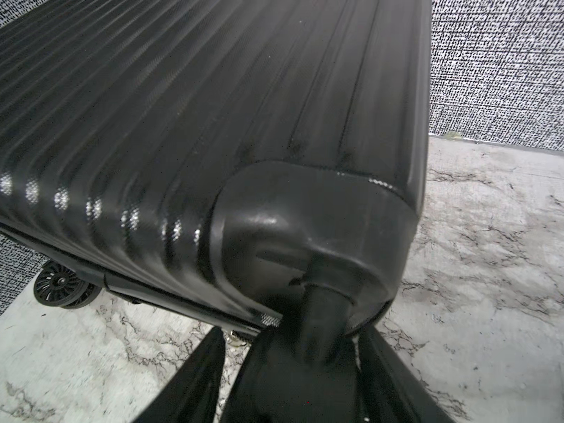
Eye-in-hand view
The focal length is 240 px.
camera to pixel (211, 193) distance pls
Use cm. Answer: 8 cm.
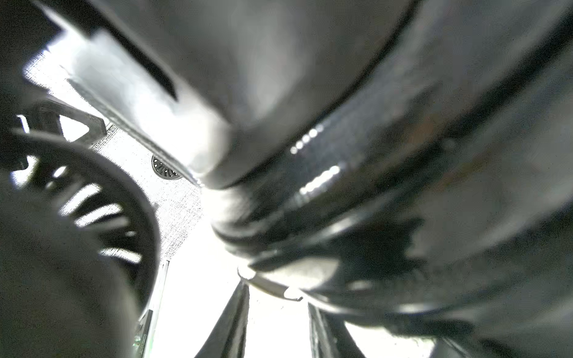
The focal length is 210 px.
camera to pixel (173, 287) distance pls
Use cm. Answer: 52 cm.
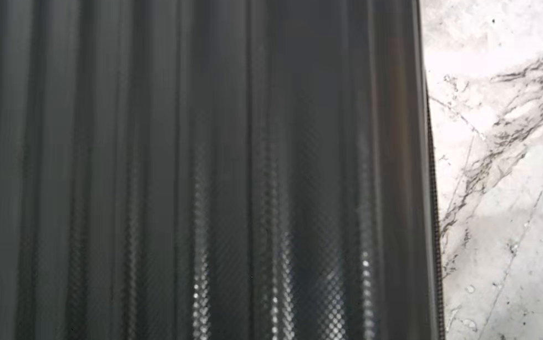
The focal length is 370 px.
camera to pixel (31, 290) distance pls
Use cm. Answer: 10 cm.
